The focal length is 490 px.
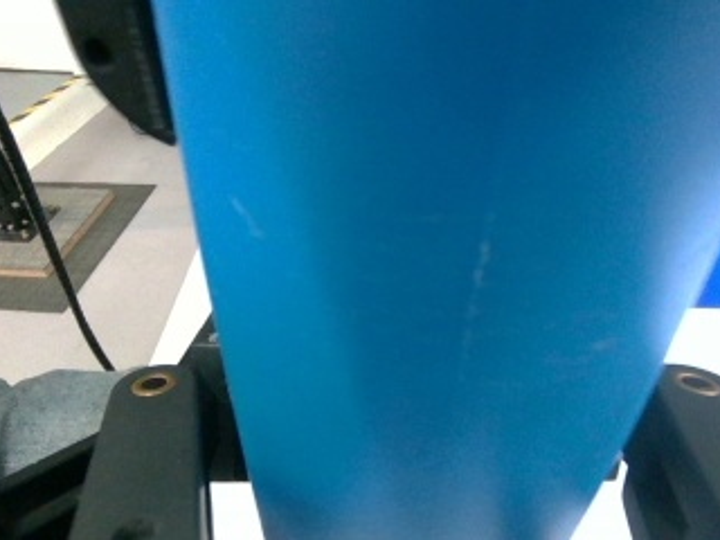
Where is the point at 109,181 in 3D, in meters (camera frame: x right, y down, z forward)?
(-0.932, -0.330, 1.788)

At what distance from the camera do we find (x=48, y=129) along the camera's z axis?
2115 mm

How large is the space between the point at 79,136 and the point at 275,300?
2.461m

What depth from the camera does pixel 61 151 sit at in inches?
78.42

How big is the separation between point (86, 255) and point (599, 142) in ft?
5.388

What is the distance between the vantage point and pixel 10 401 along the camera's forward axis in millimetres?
319

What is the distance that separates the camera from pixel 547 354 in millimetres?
50

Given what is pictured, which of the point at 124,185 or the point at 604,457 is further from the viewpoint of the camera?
the point at 124,185

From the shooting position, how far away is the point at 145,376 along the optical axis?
0.257 ft

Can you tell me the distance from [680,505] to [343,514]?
4.4cm

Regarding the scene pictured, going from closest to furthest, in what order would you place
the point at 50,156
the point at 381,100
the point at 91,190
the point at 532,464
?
the point at 381,100, the point at 532,464, the point at 91,190, the point at 50,156

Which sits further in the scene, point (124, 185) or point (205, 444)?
point (124, 185)

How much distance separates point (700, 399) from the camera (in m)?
0.072

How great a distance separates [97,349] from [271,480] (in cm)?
64.2

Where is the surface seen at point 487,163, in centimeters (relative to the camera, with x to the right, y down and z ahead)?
(1.0, -0.8, 3.8)

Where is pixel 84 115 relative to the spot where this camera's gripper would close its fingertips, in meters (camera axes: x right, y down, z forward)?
(-1.367, -0.768, 2.255)

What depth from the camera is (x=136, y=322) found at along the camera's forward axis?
1.225 m

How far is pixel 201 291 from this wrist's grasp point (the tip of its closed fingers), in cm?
20.6

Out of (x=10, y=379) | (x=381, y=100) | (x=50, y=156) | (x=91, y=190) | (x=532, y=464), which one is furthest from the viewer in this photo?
(x=50, y=156)

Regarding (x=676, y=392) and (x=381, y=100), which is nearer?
(x=381, y=100)

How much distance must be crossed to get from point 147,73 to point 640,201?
0.165ft

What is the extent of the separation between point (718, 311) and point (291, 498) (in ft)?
0.962

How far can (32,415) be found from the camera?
1.021 ft

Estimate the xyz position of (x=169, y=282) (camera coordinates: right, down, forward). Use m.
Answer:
(-0.530, 0.035, 1.348)

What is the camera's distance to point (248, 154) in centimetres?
4.1

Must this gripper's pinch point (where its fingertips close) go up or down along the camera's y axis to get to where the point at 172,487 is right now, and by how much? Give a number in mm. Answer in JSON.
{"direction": "down", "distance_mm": 19}

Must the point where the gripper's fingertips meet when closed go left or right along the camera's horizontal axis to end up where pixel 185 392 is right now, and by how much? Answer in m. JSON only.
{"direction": "left", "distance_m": 0.033}
